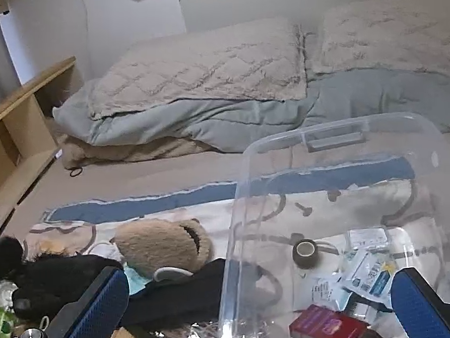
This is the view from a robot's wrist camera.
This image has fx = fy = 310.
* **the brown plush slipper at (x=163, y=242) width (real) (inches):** 3.0
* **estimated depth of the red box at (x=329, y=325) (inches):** 14.2
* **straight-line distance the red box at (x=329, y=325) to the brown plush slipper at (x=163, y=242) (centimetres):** 26.4
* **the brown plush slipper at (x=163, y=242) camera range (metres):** 0.443
